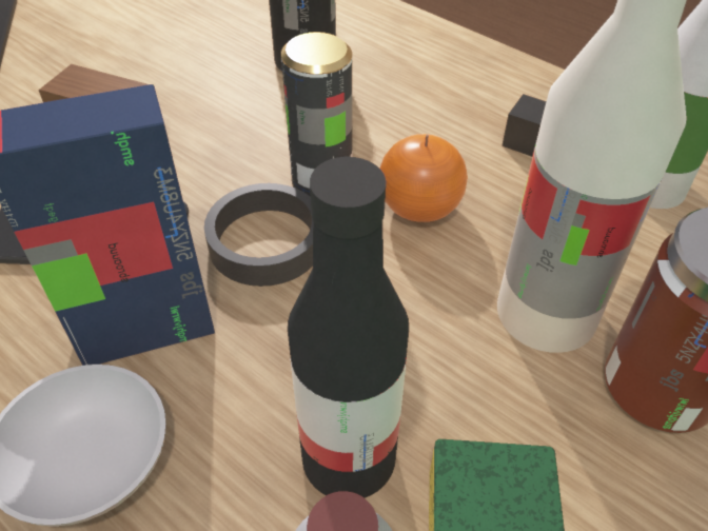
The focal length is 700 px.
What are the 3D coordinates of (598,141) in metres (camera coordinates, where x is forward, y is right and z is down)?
(0.363, 0.129, -0.065)

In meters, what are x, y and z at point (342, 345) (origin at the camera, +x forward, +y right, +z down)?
(0.315, -0.005, 0.036)

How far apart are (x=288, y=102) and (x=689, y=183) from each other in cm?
34.5

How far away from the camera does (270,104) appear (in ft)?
2.291

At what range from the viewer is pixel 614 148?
0.362 m

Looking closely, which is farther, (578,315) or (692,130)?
(692,130)

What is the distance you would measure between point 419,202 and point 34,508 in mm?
332

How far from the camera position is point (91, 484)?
43.0 cm

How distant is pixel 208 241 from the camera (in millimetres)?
539

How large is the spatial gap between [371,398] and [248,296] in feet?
0.706

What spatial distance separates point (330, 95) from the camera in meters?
0.521

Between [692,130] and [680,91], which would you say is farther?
[692,130]

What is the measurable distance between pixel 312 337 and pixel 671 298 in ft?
0.678

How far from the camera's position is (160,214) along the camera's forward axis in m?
0.414

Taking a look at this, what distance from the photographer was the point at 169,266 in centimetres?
44.6

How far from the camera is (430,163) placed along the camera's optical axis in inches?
21.27
